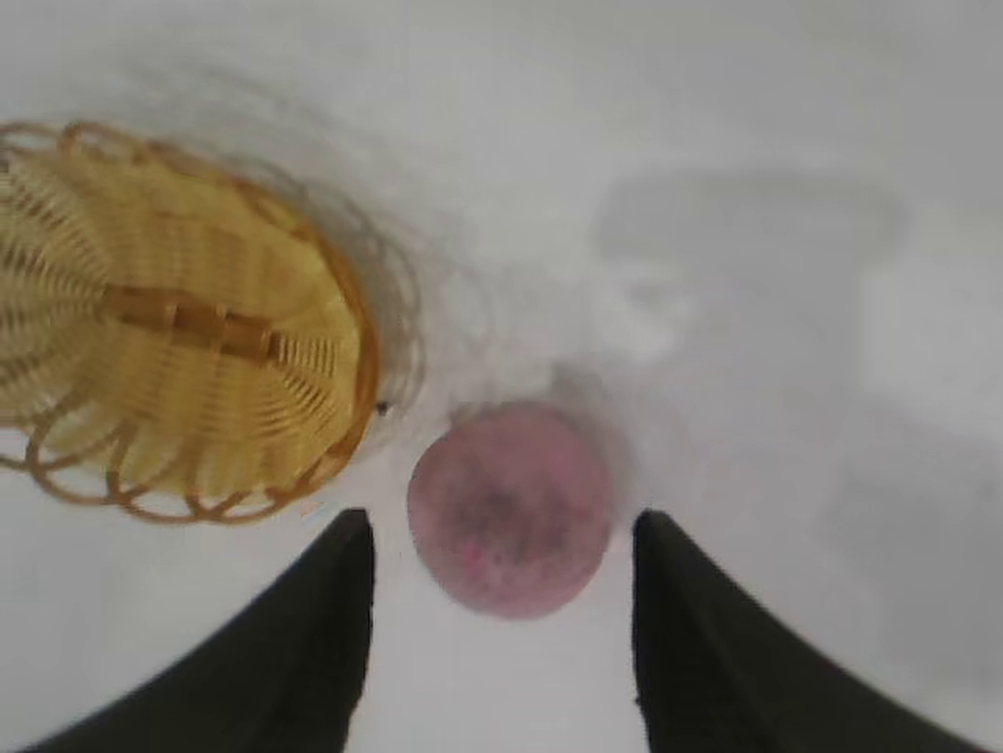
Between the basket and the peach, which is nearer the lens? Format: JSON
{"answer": "peach"}

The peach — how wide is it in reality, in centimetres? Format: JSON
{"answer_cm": 6.4}

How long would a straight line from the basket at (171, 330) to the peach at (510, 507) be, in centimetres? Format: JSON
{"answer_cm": 14.2}

